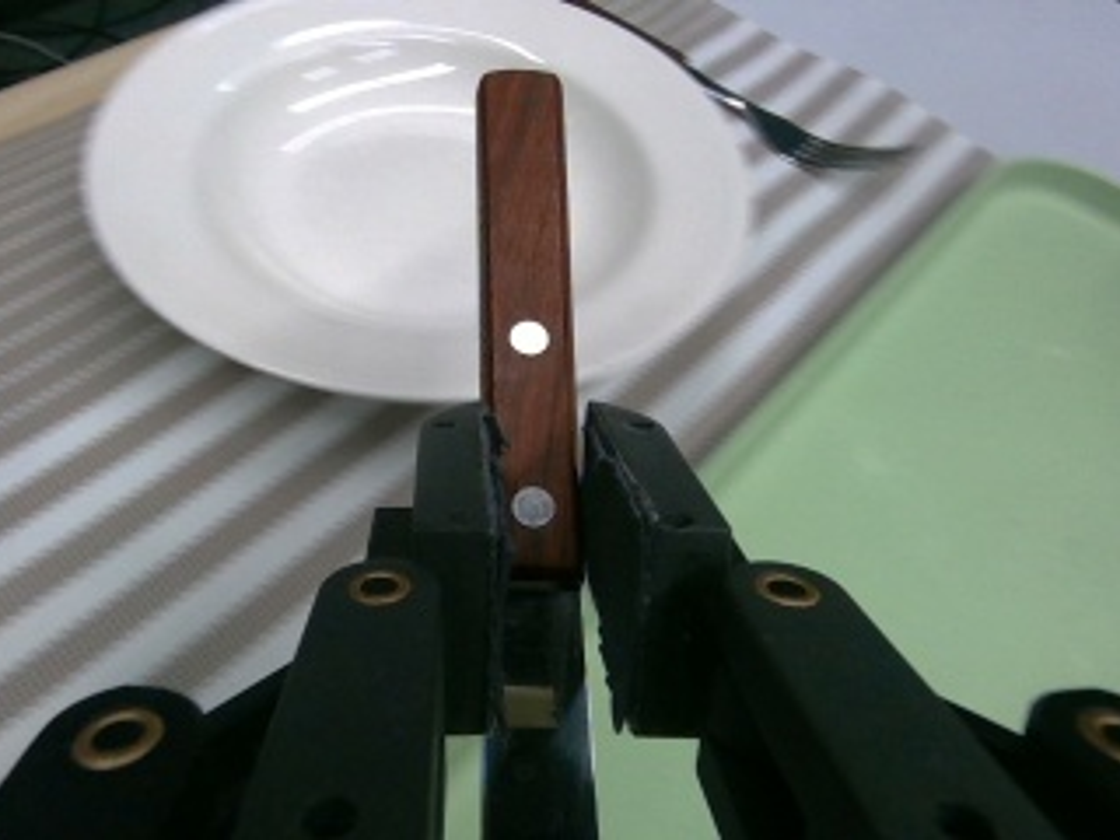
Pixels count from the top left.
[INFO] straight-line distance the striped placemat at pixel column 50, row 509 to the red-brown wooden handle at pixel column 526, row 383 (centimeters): 16.2
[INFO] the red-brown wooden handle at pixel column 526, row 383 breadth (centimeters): 1.2
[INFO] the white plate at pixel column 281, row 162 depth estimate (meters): 0.276
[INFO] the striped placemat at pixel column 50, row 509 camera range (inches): 8.1
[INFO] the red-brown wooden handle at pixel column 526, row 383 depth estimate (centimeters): 10.1
